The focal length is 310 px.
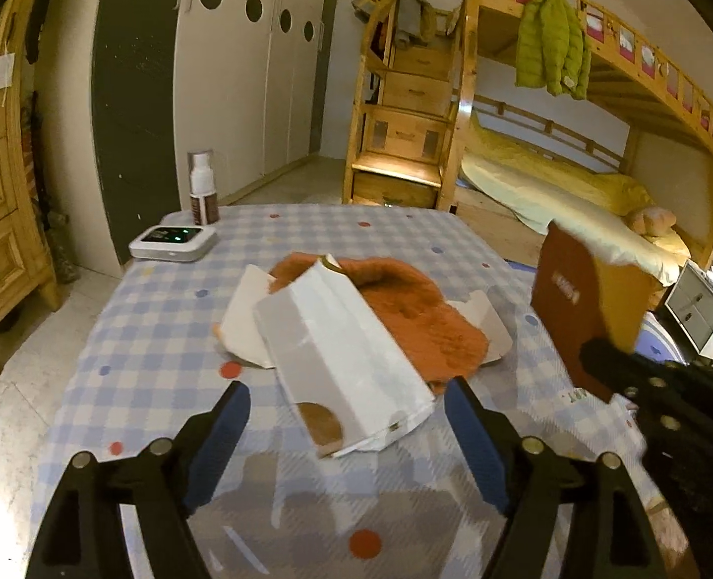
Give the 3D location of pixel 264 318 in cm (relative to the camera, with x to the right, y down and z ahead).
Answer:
(-6.3, 1.9, 20.2)

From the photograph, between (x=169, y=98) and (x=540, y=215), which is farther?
(x=540, y=215)

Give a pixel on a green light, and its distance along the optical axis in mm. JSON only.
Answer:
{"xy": [177, 238], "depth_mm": 274}

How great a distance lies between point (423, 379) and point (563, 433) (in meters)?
0.11

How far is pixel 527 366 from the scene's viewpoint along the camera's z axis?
207mm

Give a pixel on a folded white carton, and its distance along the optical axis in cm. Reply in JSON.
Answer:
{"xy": [341, 364], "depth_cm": 17.2}

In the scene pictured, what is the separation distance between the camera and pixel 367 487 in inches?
4.97

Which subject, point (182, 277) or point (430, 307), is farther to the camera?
point (182, 277)

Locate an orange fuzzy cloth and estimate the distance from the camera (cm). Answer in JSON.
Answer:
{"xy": [411, 311], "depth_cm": 20.5}

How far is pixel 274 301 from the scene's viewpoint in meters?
0.21

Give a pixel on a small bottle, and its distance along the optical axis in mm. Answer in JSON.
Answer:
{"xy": [204, 189], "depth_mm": 309}

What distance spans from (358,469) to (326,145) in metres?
2.81

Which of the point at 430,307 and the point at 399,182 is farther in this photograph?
the point at 399,182

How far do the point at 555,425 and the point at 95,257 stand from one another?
134.1 cm

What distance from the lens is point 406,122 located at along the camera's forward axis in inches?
55.83

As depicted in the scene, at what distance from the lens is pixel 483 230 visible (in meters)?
1.28

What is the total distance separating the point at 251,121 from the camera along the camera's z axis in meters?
1.42

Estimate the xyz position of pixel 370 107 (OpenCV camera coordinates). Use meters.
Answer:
(0.081, -0.960, 1.407)

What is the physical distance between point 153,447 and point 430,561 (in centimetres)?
12.5

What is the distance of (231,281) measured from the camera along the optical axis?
0.823 feet

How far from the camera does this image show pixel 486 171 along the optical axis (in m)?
1.15
